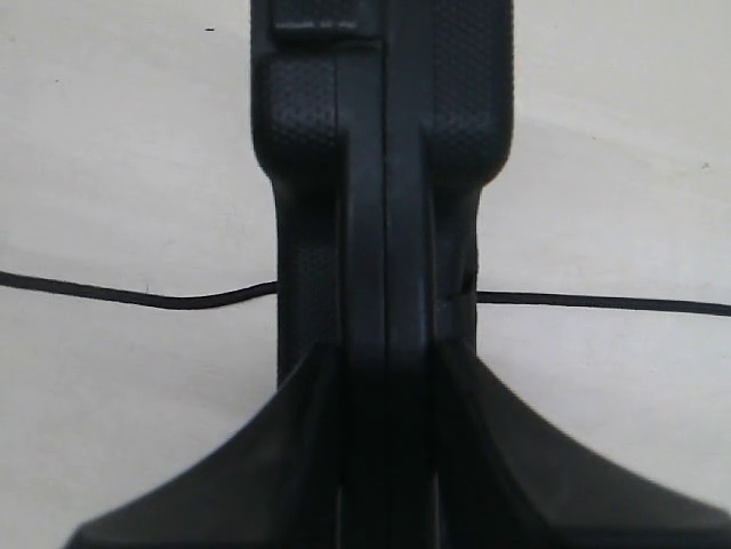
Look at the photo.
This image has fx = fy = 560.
**Question:** Of the two, the spot at pixel (x=380, y=414) and the spot at pixel (x=621, y=190), which is closest to the camera?
**Answer:** The spot at pixel (x=380, y=414).

**Question:** distance from camera to the case at (x=383, y=137), in mm?
**Answer:** 116 millimetres.

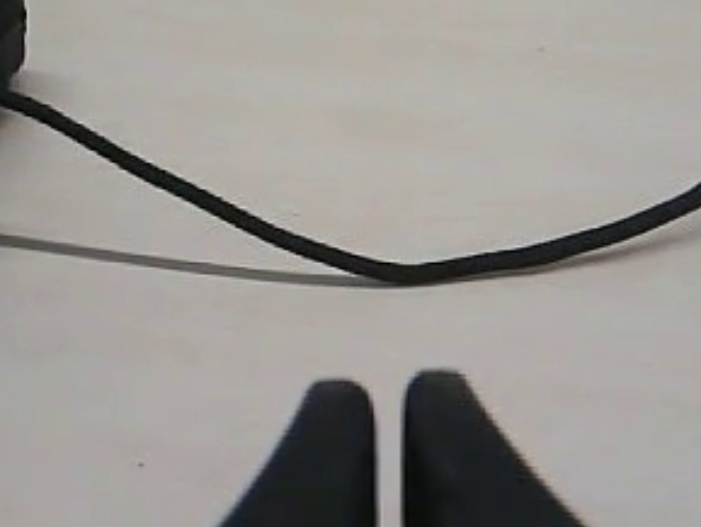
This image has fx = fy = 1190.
**Question:** Of the two, the spot at pixel (x=105, y=457) and the spot at pixel (x=505, y=86), which is closest to the camera?
**Answer:** The spot at pixel (x=105, y=457).

**Question:** distance from camera to the spot at pixel (x=479, y=501), in mm?
**Answer:** 89 millimetres.

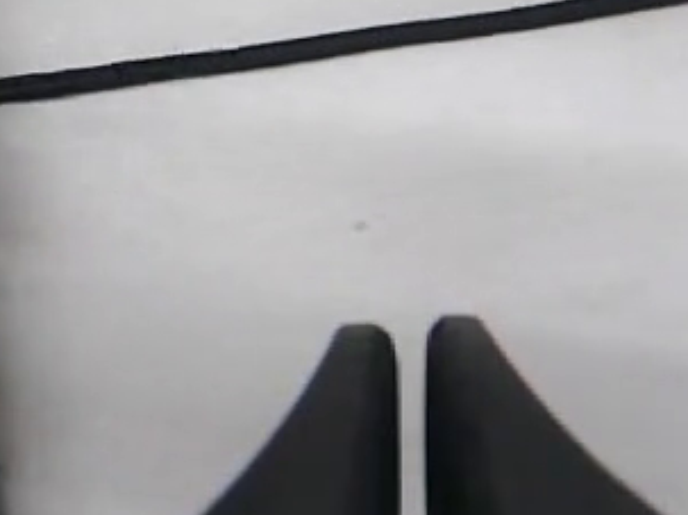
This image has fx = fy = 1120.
**Question:** distance from camera to the spot at pixel (x=164, y=273), in mm?
**Answer:** 298 millimetres.

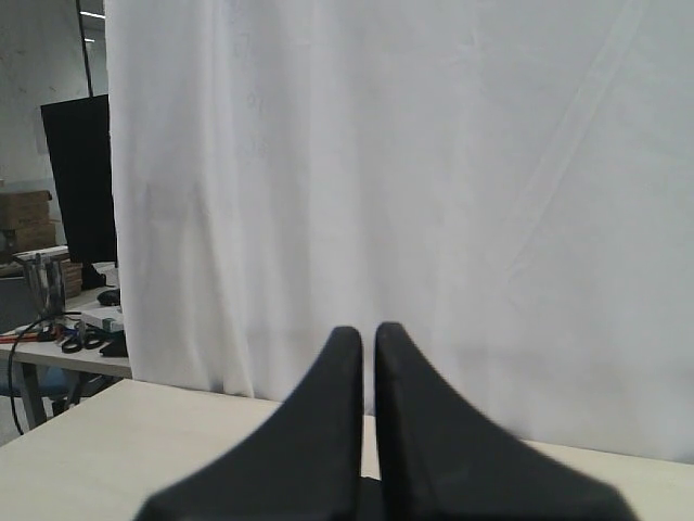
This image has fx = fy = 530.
**Question:** distance from camera to the spot at pixel (x=503, y=414), in mm?
**Answer:** 753 millimetres.

